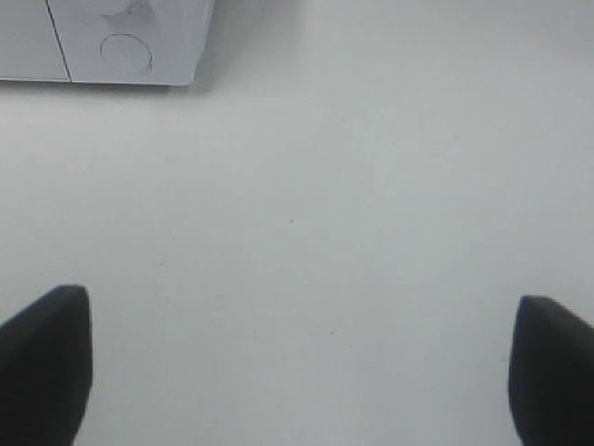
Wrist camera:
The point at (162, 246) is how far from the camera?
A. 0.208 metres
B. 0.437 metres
B.
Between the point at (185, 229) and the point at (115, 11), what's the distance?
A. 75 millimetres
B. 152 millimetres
B.
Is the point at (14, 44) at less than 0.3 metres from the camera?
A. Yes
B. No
B.
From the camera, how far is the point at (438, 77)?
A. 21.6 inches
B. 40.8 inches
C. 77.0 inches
A.
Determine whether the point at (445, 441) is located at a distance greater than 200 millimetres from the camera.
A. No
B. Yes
B.
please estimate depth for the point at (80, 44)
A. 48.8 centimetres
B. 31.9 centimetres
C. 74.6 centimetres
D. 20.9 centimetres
A.
